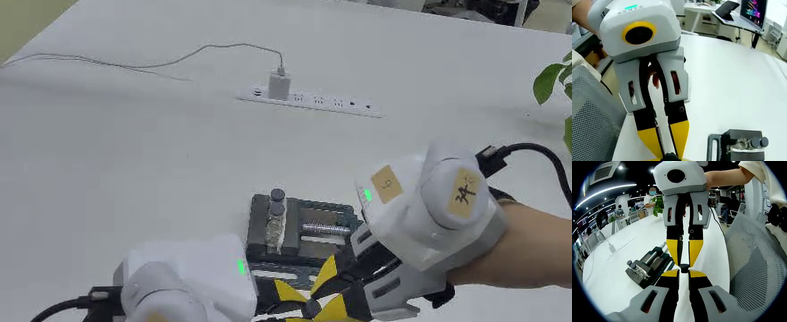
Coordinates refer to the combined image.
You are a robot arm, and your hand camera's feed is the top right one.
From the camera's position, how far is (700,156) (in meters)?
0.179

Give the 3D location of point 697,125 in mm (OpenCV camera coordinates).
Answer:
(39, 93, 229)

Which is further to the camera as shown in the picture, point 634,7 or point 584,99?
point 584,99

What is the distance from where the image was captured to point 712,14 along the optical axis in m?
0.739

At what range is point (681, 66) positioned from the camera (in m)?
0.133

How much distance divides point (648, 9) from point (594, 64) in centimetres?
179.0

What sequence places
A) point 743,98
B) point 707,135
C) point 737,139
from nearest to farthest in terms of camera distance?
1. point 737,139
2. point 707,135
3. point 743,98

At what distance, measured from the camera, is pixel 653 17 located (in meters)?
0.079

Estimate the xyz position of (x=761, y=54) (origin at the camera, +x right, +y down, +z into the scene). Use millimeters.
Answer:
(458, -169, 529)

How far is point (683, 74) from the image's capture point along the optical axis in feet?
0.429

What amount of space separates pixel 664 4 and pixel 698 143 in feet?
0.733

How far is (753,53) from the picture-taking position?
51.4 centimetres

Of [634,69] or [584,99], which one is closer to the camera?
[634,69]

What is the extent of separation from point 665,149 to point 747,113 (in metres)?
0.217

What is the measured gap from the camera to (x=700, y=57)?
41.8 centimetres

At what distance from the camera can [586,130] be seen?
0.521 ft

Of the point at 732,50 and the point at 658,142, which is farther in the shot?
the point at 732,50

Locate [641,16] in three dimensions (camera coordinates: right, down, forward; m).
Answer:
(-0.026, -0.049, 0.075)

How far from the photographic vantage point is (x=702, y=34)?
2.593 metres

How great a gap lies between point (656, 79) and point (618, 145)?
0.159 metres

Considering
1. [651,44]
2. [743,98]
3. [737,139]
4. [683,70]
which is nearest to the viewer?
[651,44]

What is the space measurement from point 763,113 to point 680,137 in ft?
0.901

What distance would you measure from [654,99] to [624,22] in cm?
22.1
